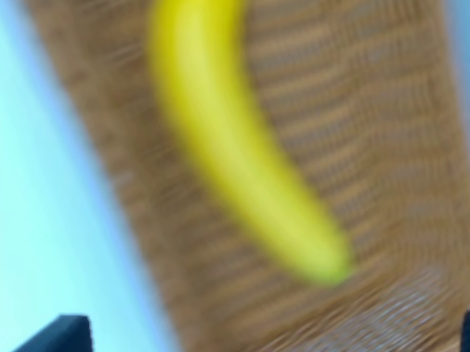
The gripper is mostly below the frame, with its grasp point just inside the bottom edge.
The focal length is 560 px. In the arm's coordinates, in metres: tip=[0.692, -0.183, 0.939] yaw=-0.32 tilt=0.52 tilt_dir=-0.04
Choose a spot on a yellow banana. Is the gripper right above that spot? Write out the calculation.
Yellow banana: pixel (203, 89)
Where the gripper would land: (116, 205)
Offset right in the image: about 0.049 m
Offset up in the image: about 0.045 m
Image right, in the arm's axes = (cos(yaw), sin(yaw)) = (cos(-0.32), sin(-0.32)) = (0.949, -0.315)
Image up, in the arm's axes = (-sin(yaw), cos(yaw)) = (0.315, 0.949)
Move = offset right * image right + offset up * image up = 0.049 * (0.949, -0.315) + 0.045 * (0.315, 0.949) = (0.061, 0.027) m
Goal = tip + move = (0.692, -0.183) + (0.061, 0.027) = (0.753, -0.156) m
Distance to move = sqrt(0.061^2 + 0.027^2) = 0.067 m
Lined up (within 0.02 m)? 0.067 >= 0.02, so no
